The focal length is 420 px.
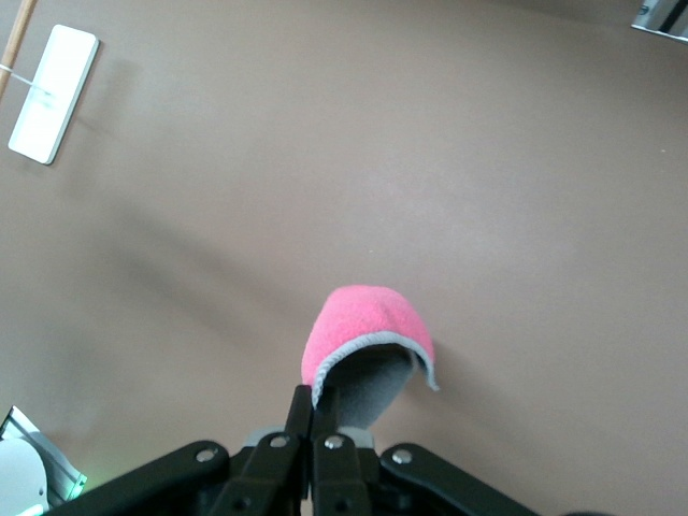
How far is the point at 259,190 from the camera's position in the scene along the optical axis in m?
0.603

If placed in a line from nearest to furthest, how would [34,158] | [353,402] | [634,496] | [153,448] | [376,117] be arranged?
[353,402]
[634,496]
[376,117]
[153,448]
[34,158]

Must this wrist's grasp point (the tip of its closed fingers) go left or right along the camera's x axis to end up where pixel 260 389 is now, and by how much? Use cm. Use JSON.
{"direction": "left", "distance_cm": 10.8}

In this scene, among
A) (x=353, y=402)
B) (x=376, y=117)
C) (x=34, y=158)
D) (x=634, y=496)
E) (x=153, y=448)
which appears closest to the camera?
(x=353, y=402)

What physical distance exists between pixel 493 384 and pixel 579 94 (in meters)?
0.358

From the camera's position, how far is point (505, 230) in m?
0.498

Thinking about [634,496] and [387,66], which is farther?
[387,66]

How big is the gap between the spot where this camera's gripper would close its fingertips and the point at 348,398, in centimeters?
2.6

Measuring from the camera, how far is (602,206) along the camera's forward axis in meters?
0.469

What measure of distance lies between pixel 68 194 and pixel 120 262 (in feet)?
0.579

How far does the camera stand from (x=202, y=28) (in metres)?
0.665

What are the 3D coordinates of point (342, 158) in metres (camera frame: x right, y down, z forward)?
(-0.006, -0.138, 0.570)

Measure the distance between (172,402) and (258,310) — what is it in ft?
0.642

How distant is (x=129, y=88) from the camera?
698 mm

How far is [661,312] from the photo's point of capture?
439 mm

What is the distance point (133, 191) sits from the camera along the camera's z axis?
0.672 meters

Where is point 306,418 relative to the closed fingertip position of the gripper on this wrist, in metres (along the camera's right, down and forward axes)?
(-0.002, -0.009, -0.031)

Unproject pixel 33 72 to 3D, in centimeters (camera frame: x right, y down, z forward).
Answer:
(-58.4, -35.0, 77.0)

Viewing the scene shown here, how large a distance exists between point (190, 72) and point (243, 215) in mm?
262

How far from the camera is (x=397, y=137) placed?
550 mm

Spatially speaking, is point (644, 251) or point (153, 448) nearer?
point (644, 251)

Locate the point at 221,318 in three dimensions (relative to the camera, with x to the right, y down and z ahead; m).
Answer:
(-0.180, 0.085, 0.600)

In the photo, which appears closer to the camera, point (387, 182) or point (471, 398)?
point (471, 398)

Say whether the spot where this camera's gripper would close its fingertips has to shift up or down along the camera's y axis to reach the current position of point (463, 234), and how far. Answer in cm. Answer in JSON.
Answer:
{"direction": "up", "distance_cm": 9.0}

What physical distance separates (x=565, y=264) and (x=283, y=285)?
0.355 metres

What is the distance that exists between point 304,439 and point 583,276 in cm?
44.5

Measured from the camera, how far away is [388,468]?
4.19 inches
